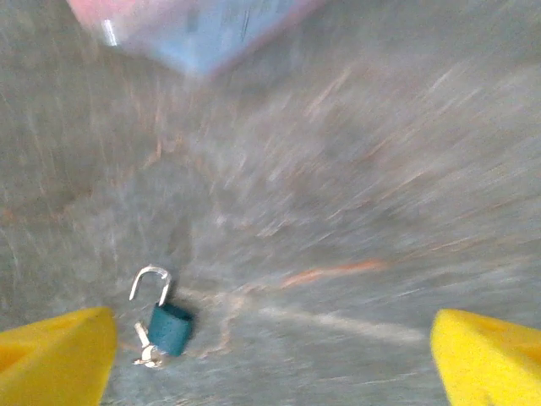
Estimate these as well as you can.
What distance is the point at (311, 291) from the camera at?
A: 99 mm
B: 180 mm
B
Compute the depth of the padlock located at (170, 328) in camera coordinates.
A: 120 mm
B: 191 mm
B
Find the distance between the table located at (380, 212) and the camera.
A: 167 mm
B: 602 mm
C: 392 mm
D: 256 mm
A
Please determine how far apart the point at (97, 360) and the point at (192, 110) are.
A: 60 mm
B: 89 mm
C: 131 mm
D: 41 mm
C
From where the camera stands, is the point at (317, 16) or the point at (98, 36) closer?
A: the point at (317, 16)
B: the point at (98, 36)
A
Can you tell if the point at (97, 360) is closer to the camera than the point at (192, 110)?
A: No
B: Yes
B
